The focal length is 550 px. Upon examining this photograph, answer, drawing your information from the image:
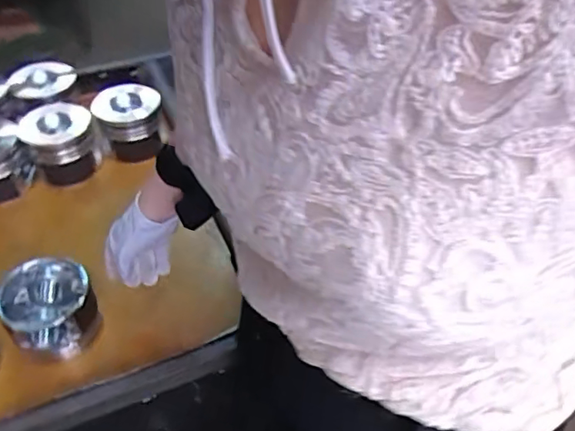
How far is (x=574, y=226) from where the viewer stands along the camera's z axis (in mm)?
191

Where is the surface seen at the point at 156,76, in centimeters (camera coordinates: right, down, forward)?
(-26.6, -28.3, 113.5)

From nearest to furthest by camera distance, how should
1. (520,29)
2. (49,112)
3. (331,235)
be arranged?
(520,29) < (331,235) < (49,112)

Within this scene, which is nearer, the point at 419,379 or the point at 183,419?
the point at 419,379

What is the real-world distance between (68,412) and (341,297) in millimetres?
531

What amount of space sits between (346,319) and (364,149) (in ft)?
0.289

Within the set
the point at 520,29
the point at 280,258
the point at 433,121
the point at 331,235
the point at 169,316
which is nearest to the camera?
the point at 520,29

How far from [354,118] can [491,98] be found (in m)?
0.056

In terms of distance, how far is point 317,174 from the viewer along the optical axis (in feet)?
0.791

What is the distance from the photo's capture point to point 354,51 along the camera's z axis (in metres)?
0.202

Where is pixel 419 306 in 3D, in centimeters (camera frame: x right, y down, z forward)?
(5.5, 3.8, 22.6)

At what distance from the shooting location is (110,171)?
41.05 inches

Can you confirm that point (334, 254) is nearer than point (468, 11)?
No

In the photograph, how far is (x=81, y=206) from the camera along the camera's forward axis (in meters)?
1.027

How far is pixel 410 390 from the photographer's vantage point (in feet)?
1.034

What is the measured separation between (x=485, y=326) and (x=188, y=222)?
0.436 meters

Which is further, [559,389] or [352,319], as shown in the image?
[559,389]

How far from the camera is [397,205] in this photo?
217 millimetres

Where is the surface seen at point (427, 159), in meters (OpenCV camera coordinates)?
(0.053, -0.021, 0.205)

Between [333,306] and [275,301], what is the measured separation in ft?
0.280

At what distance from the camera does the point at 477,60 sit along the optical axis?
0.590 ft

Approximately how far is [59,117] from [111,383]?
495 millimetres

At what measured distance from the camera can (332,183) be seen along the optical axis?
237 millimetres
